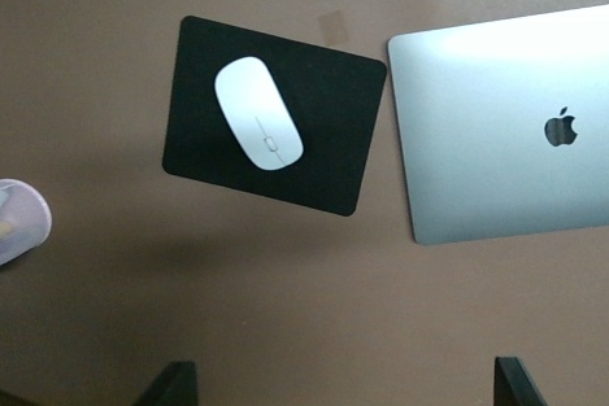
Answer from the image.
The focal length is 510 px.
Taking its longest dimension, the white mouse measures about 11 cm.
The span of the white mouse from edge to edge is 5 cm.
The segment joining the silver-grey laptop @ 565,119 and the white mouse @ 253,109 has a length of 30 cm.
